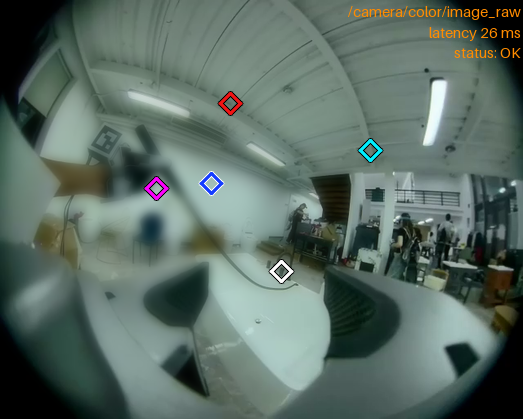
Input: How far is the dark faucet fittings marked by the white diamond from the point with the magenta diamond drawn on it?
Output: About 3.12 m.
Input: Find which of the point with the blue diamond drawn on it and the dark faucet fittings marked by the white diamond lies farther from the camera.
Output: The point with the blue diamond drawn on it.
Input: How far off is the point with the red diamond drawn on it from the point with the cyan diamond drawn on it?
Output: About 2.68 m.
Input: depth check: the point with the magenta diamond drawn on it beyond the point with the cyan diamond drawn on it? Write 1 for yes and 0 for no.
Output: 1
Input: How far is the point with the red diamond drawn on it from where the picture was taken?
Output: About 1.66 m.
